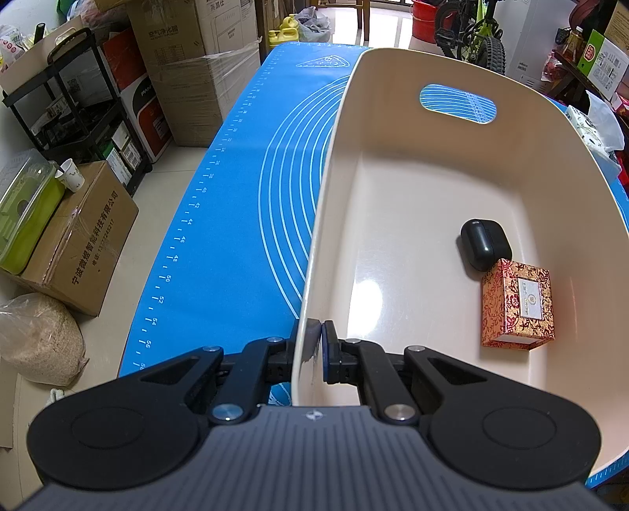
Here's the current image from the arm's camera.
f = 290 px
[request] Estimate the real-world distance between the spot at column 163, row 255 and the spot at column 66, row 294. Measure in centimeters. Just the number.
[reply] 59.3
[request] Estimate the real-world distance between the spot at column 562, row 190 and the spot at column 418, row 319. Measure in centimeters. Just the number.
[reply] 17.7
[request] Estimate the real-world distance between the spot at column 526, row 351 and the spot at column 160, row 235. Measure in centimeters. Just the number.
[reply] 91.2
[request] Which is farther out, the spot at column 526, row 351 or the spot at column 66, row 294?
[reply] spot at column 66, row 294
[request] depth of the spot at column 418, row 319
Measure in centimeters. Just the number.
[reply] 21.0
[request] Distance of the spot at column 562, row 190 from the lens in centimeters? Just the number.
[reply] 18.7
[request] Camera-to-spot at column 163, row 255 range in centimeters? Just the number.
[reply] 24.2
